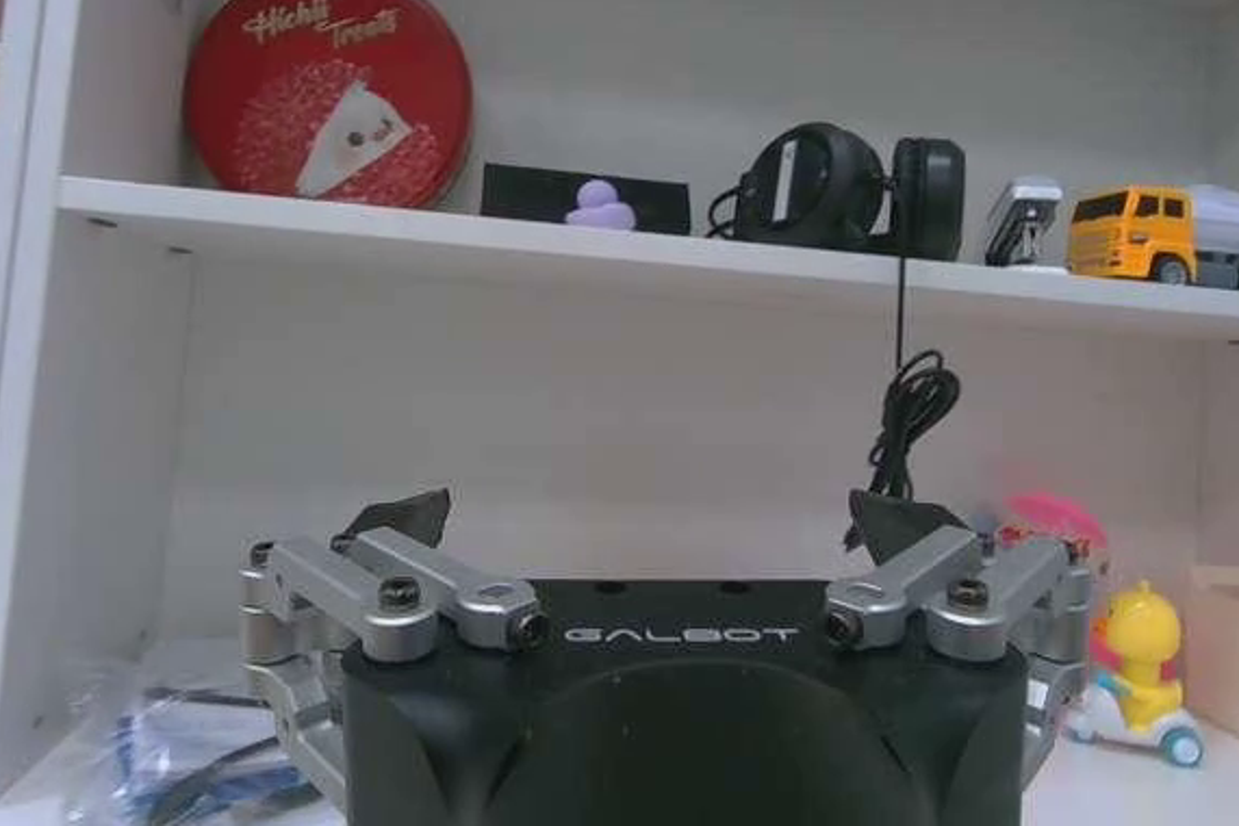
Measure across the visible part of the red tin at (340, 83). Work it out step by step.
True size ~ 21.5 cm
Edges: (187, 69), (470, 95)
Apparent size = sqrt((470 - 187)**2 + (95 - 69)**2) = 284 px
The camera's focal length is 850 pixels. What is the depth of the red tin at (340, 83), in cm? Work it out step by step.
Distance = focal length * true size / apparent size = 850 * 21.5 / 284 = 64.3 cm
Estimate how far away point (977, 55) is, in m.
0.83
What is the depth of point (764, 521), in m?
0.77
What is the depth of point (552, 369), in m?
0.74
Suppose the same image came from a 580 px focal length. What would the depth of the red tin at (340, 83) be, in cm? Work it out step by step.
Distance = focal length * true size / apparent size = 580 * 21.5 / 284 = 43.9 cm
